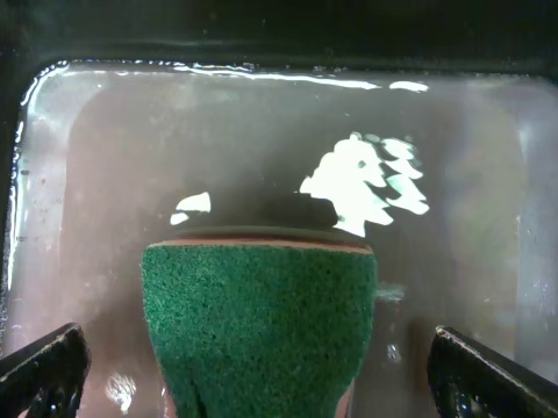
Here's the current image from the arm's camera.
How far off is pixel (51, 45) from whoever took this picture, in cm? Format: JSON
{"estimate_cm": 11.0}

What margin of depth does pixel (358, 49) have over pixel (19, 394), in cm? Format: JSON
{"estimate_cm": 4.1}

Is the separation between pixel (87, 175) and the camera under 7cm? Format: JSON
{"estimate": false}

